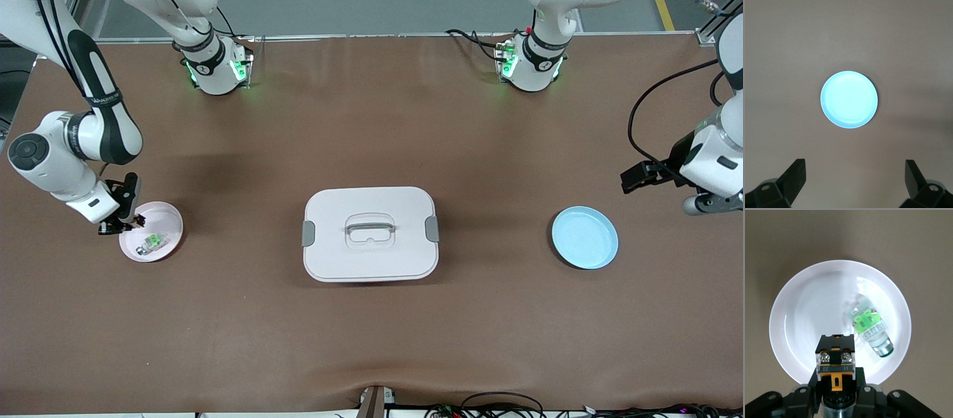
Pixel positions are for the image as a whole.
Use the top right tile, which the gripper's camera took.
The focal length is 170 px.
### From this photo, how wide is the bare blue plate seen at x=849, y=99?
Around 18.7 centimetres, I'd say.

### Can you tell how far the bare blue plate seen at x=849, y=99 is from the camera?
55.3 centimetres from the camera.

